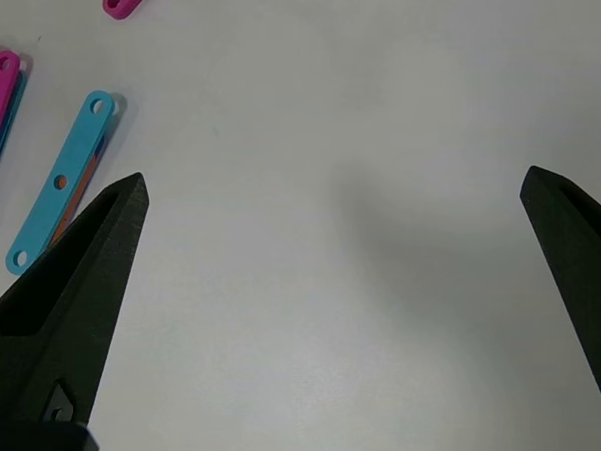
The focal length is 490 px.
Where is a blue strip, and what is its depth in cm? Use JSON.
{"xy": [84, 141], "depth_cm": 28.9}
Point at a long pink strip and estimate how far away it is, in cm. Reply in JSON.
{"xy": [3, 71], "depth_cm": 31.4}
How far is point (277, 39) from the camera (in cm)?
28.2
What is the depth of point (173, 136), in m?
0.287
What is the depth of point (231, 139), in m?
0.277
